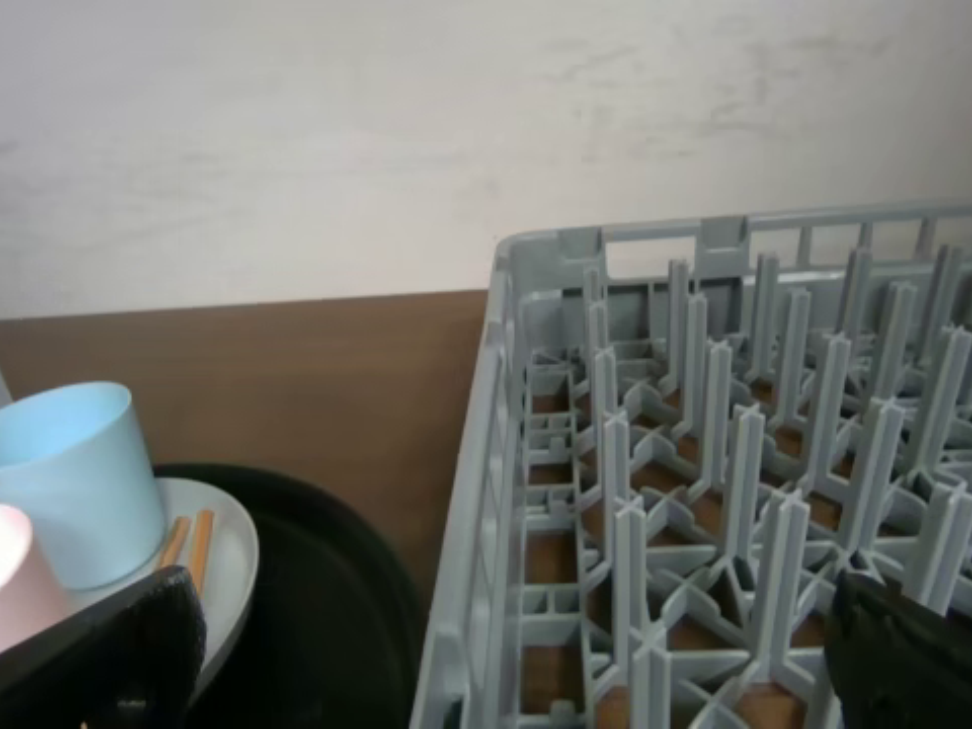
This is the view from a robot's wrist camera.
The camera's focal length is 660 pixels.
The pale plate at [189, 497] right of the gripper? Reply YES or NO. NO
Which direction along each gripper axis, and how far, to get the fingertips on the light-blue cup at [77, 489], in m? Using the gripper's own axes, the move from the fingertips to the light-blue cup at [77, 489] is 0.194 m to the left, 0.100 m down and 0.167 m forward.
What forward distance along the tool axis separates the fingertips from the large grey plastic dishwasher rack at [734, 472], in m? Roughly 0.159 m.
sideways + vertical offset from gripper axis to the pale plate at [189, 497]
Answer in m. To center the pale plate at [189, 497] on the tool axis, the gripper moves 0.176 m to the left and 0.143 m down.
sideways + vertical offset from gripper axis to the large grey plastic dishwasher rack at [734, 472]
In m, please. The in-plane displacement from the gripper axis to the large grey plastic dishwasher rack at [734, 472] amounts to 0.092 m to the right and 0.084 m down.
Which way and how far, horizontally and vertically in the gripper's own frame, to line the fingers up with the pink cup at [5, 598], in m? To center the pink cup at [5, 598] on the tool axis, the gripper moves 0.173 m to the left and 0.095 m down.
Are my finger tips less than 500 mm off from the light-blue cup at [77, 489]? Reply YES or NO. YES
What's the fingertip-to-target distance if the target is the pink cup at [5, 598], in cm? 21.9 cm.
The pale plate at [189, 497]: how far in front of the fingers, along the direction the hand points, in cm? 22.0 cm in the pointing direction.
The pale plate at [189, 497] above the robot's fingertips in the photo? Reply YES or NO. YES.
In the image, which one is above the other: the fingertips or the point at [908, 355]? The point at [908, 355] appears above the fingertips in the image.
